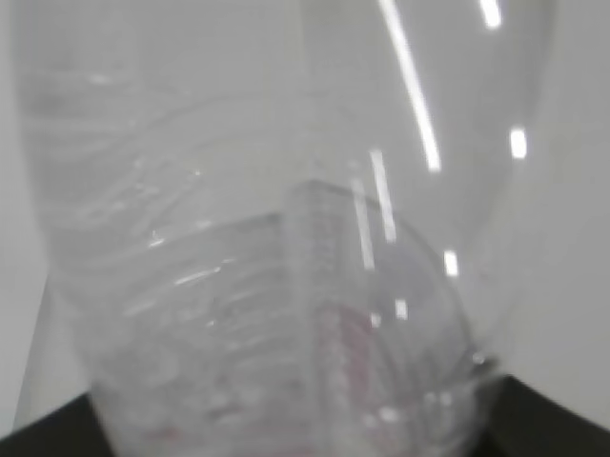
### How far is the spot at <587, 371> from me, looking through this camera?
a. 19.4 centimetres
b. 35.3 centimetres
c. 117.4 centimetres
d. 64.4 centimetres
b

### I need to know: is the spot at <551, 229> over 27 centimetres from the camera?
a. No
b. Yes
b

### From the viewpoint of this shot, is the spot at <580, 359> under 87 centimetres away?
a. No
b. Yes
b

